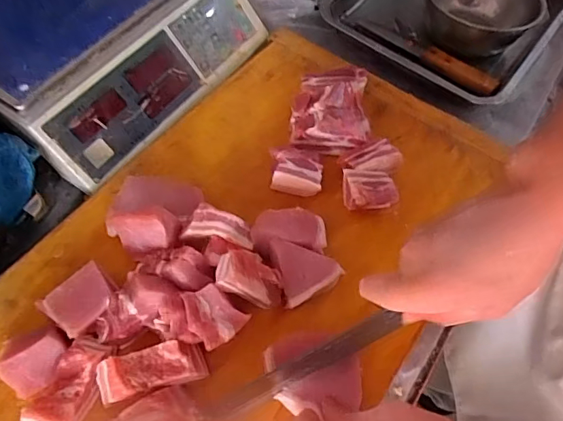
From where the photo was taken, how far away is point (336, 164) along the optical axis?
0.525 m

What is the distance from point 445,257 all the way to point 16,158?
40.7cm

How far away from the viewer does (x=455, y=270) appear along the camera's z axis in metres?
0.304

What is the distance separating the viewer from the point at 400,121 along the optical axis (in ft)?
1.874

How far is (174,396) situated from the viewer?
382 mm

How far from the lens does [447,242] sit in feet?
1.033

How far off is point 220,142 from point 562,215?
36.4 cm

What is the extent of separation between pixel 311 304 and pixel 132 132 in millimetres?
284

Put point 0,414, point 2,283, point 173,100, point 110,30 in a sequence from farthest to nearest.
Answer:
point 173,100, point 110,30, point 2,283, point 0,414

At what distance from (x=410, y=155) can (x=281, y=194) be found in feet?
0.534

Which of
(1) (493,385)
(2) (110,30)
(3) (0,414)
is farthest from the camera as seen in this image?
(1) (493,385)

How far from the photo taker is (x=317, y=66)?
0.614m

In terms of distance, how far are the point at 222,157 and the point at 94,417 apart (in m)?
0.290

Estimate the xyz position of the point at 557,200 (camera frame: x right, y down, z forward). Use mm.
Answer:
(172, -6, 288)

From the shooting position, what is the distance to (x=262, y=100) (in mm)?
581

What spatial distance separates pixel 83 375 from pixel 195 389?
9.2cm

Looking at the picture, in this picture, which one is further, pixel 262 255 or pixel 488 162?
pixel 488 162

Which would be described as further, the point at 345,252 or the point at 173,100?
the point at 173,100

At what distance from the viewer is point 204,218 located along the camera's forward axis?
436 mm

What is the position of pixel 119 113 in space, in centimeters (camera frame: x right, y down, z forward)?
(-18.4, -11.0, 52.5)

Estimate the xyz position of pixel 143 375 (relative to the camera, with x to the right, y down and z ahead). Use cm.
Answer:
(-11.4, 13.6, 38.0)

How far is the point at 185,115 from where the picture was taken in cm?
55.7

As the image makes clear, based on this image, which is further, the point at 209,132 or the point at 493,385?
the point at 493,385
